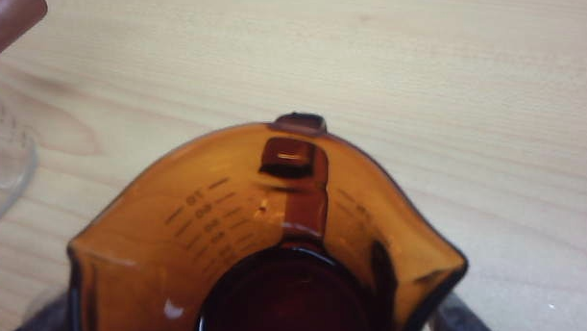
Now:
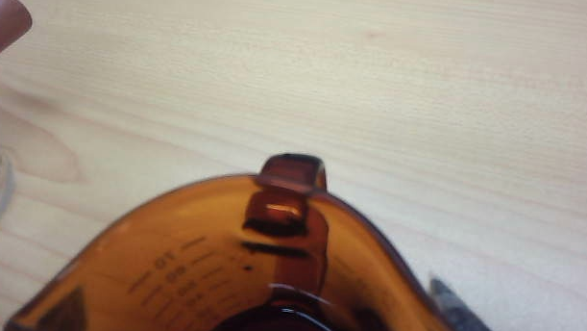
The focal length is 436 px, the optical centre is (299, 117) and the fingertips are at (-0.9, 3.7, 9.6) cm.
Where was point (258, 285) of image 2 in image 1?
[271, 225]
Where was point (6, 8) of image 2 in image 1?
out of view
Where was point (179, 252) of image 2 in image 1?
[206, 191]
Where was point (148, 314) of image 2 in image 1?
[180, 246]
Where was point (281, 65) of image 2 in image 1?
[281, 47]
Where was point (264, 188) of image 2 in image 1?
[277, 133]
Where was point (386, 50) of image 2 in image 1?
[378, 32]
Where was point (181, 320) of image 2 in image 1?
[206, 255]
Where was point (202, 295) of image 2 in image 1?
[224, 233]
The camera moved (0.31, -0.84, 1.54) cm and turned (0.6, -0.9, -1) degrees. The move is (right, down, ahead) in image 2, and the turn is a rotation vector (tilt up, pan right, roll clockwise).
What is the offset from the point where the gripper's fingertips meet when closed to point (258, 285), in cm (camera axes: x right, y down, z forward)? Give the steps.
Match in image 1: (271, 225)
Lens distortion: small
Corrected for the turn = (271, 225) rotated by (-0.6, 0.9, 1) degrees = (276, 229)
Parallax in y = 229 - 285 = -56 px
Pixels from centre = 229 - 117 = 112 px
Depth = (focal length * move down - pixels from centre * move ahead) / parallax = (436 * (-0.84) - 112 * 1.54) / (-56) = (-366.24 - 172.48) / (-56) = -538.72 / (-56) = 9.6 cm
Right of the camera = (x - centre x) * depth / focal length = (258 - 299) * 9.6 / 436 = -0.9 cm
Down from the camera = (y - centre y) * depth / focal length = (285 - 117) * 9.6 / 436 = 3.7 cm
From the fingertips = (right, down, depth) - fingertips = (-0.9, 3.7, 9.6) - (-0.9, 3.7, 9.6) = (0.0, 0.0, 0.0) cm
Between the fingers? yes
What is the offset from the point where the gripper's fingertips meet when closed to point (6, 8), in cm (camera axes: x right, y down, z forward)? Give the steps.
Match in image 1: out of view, so can't triangulate
Depth by eye ~ 17.5 cm
Right of the camera = (x - centre x) * depth / focal length = (6 - 299) * 17.5 / 436 = -11.8 cm
Down from the camera = (y - centre y) * depth / focal length = (8 - 117) * 17.5 / 436 = -4.4 cm
From the fingertips = (right, down, depth) - fingertips = (-11.8, -4.4, 17.5) - (-0.9, 3.7, 9.6) = (-10.9, -8.1, 7.9) cm
Between the fingers? no
